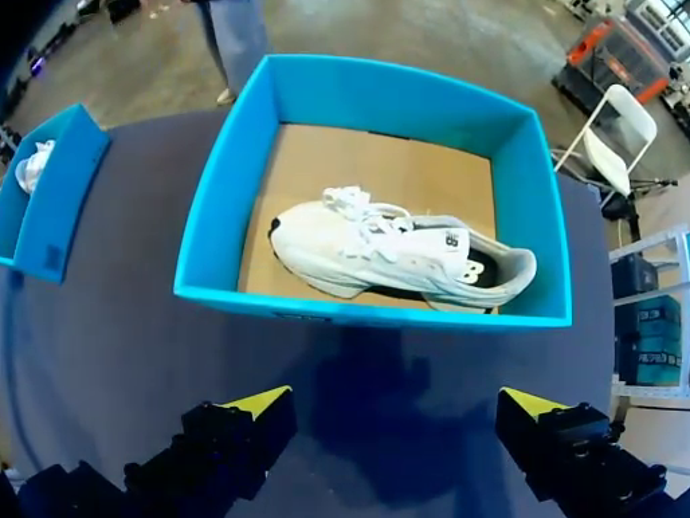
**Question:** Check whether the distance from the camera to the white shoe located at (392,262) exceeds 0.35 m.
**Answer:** Nope

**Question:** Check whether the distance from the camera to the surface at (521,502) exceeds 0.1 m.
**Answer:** Yep

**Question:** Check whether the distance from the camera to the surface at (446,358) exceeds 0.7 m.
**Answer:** Nope

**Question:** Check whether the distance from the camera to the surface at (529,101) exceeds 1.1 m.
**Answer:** Yep

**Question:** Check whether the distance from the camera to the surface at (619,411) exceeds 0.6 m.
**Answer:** Yep

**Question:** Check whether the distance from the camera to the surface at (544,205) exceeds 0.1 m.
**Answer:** Yep

